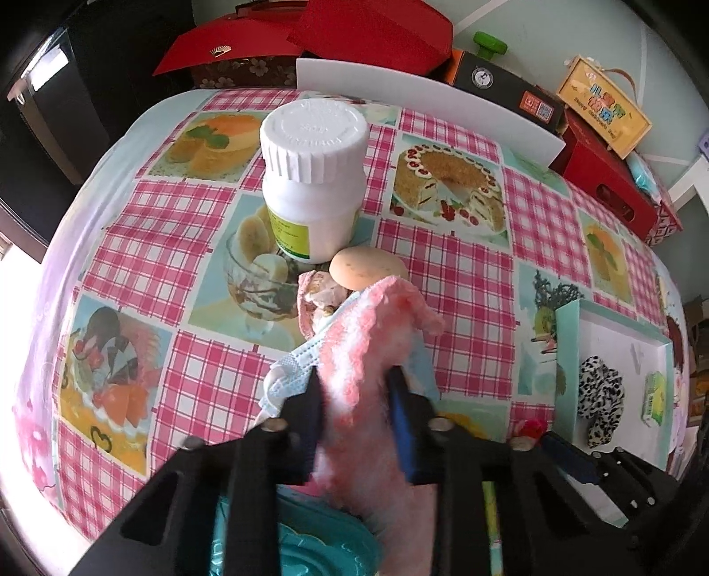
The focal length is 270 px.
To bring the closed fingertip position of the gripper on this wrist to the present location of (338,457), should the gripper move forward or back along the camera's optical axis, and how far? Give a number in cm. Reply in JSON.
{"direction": "back", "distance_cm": 4.3}

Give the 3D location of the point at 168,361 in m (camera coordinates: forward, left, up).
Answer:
(0.153, 0.127, -0.039)

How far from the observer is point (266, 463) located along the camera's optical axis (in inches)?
2.43

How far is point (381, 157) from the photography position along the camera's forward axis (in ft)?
0.749

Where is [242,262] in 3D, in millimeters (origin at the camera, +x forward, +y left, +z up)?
(183, 80, 31)

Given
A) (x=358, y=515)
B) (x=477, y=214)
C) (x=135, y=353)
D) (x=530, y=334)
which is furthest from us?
(x=477, y=214)

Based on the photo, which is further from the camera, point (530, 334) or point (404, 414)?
point (530, 334)

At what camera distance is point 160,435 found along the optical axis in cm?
13.5

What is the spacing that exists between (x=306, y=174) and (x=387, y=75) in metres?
0.296

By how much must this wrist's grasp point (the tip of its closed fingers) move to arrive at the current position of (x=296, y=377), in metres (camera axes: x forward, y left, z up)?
(0.002, 0.029, -0.002)

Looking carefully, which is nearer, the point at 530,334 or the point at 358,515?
the point at 358,515

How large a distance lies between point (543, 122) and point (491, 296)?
0.313 metres

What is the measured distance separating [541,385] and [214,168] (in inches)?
13.42

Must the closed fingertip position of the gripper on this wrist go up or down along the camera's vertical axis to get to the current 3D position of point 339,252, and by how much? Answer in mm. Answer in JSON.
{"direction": "up", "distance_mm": 67}

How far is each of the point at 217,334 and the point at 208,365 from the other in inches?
0.87

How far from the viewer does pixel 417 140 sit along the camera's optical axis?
240 mm

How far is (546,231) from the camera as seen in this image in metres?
0.226

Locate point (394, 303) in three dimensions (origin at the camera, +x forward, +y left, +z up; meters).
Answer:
(0.110, -0.017, 0.000)

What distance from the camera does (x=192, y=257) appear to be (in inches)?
7.00

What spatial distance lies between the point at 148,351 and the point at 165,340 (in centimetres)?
1.7

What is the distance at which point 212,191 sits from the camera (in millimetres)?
198

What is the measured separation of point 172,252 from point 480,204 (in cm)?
27.0

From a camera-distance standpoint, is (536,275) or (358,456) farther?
(536,275)

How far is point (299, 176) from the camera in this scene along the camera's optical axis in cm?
10.5

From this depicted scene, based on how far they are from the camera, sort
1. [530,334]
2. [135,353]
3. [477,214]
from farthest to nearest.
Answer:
[477,214] → [530,334] → [135,353]

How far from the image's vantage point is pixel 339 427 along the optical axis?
91 millimetres

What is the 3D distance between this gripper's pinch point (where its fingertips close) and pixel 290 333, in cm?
5.9
